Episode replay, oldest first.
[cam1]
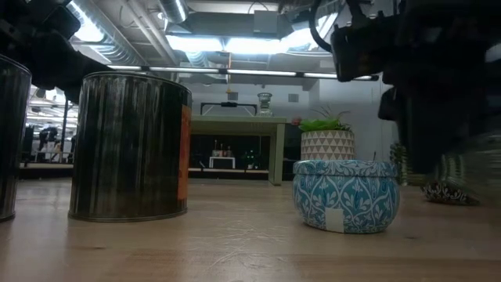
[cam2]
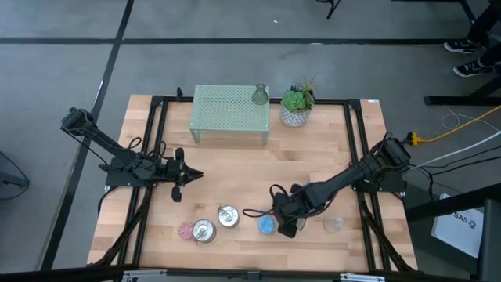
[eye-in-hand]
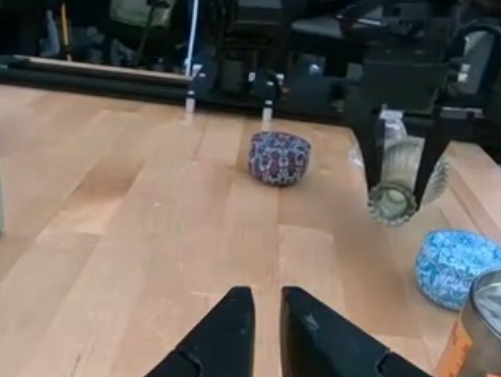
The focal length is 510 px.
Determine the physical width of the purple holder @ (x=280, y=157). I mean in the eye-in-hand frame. ~2.5 inches
